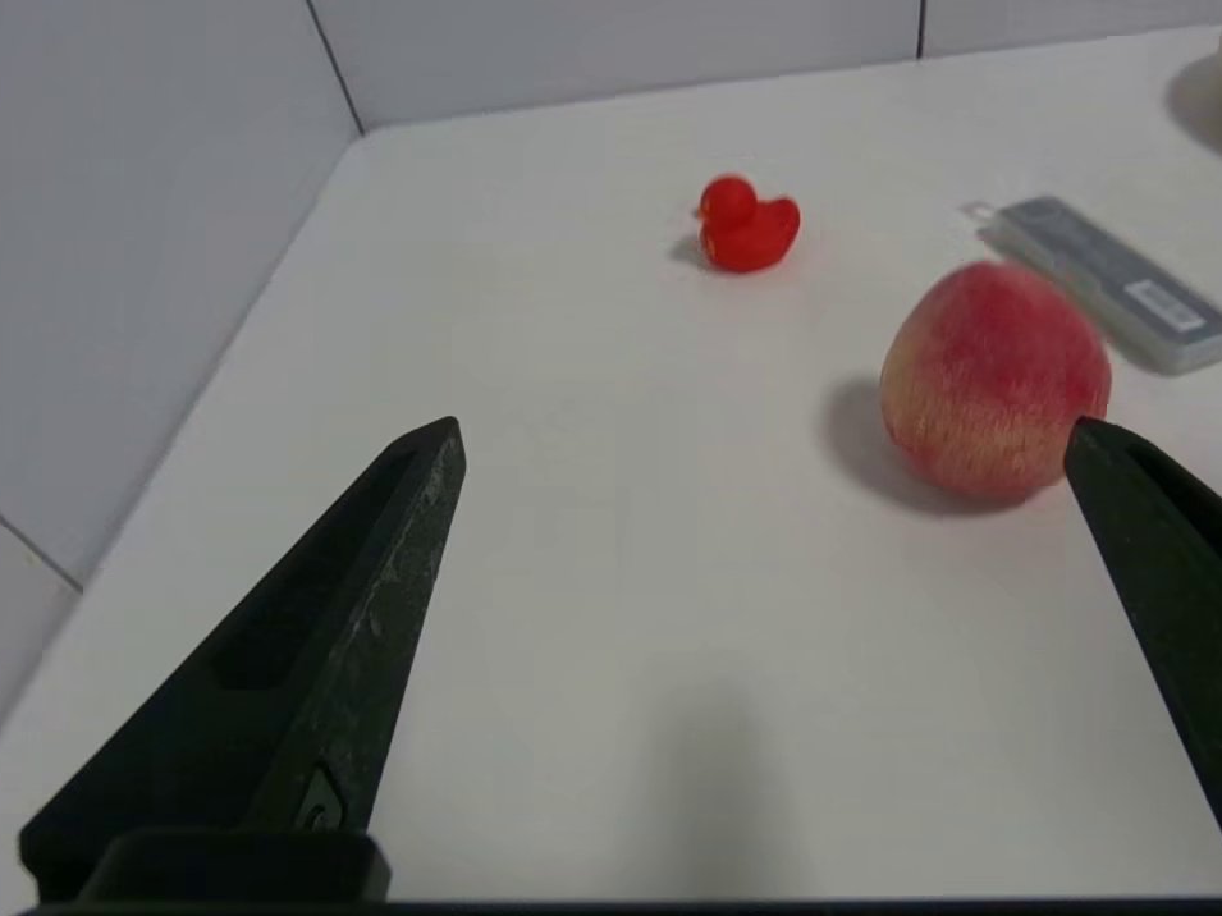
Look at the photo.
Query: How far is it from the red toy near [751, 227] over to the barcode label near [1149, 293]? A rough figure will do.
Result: 0.18 meters
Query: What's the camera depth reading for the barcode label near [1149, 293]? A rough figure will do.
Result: 0.34 meters
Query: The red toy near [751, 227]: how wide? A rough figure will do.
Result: 0.05 meters
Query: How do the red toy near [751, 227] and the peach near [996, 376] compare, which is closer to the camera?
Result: the peach
